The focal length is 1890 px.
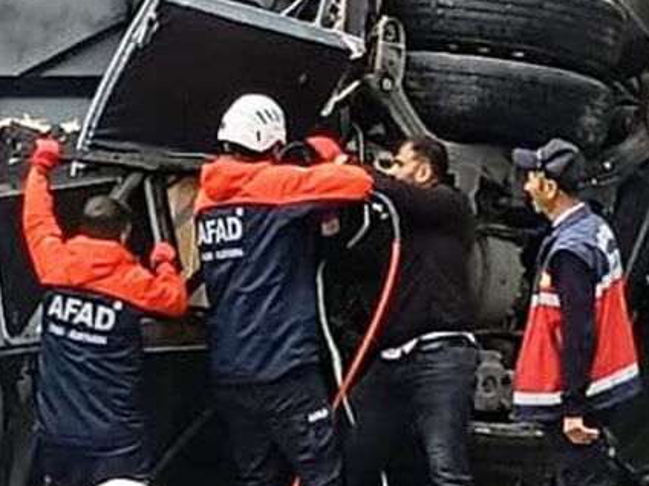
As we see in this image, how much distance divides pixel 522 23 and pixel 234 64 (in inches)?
52.8

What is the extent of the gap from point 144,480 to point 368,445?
0.81 m

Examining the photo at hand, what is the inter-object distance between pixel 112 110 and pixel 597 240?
68.9 inches

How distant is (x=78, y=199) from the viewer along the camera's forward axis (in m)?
6.65

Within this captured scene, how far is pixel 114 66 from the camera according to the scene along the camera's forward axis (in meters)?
6.64

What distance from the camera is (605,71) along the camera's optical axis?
7.72m

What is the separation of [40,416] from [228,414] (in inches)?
25.3

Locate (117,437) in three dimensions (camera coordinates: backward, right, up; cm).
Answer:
(-633, -70, -65)

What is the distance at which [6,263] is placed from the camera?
657 cm

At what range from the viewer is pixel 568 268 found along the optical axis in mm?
6490

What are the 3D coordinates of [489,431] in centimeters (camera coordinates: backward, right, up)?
(-732, 63, -73)

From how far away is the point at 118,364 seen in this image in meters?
6.33

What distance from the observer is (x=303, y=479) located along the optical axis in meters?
6.36

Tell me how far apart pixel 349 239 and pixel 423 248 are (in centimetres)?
29

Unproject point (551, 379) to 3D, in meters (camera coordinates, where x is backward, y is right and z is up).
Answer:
(-6.68, 0.80, -0.48)

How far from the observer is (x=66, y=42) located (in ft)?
25.4

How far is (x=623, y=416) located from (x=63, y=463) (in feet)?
8.61

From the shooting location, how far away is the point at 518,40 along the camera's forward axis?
7477mm
